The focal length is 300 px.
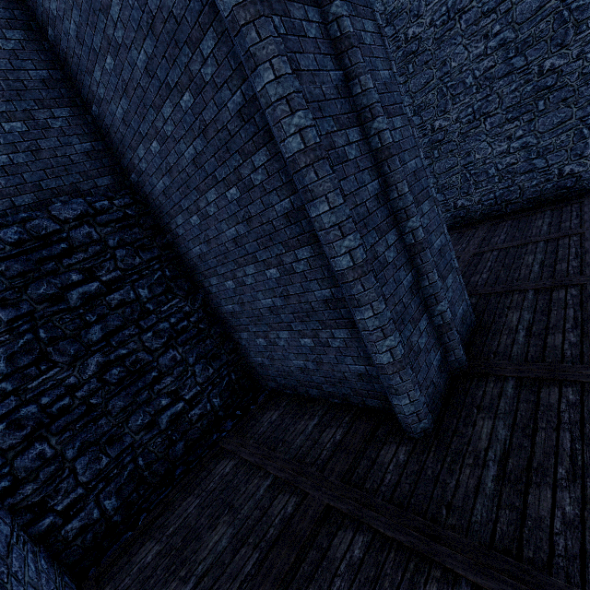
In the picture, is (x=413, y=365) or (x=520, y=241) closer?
(x=413, y=365)

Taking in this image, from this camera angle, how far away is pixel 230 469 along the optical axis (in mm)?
5648

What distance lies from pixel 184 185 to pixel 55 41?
411 cm

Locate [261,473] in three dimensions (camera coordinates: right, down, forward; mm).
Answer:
(-595, 3153, 5215)

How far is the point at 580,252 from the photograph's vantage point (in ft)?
23.5

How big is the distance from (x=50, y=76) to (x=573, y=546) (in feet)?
35.8

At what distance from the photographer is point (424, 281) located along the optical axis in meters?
4.79

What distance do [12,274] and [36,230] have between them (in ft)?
3.02

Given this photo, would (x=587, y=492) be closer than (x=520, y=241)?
Yes

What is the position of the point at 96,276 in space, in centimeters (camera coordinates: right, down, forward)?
(-405, -38, 601)

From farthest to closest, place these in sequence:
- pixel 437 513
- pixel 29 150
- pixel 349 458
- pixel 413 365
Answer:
pixel 29 150 → pixel 349 458 → pixel 413 365 → pixel 437 513

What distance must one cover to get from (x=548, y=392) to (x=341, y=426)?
3.19 meters

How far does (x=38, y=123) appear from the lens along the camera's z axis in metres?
5.94

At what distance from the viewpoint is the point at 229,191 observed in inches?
196

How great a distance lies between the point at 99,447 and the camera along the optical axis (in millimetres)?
5477

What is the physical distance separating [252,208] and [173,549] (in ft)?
18.1

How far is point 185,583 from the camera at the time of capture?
4.03m

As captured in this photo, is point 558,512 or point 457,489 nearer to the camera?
point 558,512

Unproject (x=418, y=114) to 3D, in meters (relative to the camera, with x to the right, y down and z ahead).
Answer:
(5.20, -7.56, 12.37)

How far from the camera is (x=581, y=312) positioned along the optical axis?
5379 mm

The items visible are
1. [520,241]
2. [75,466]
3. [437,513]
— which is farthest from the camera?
[520,241]

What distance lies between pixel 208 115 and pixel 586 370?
21.9 ft

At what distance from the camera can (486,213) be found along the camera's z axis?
12.6 m
